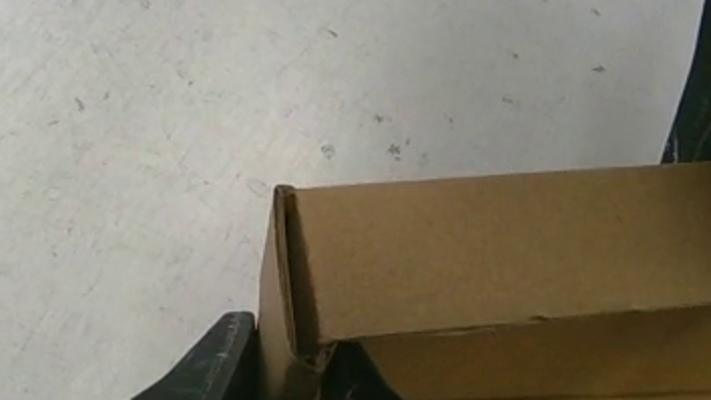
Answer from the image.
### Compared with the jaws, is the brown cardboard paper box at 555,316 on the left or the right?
right

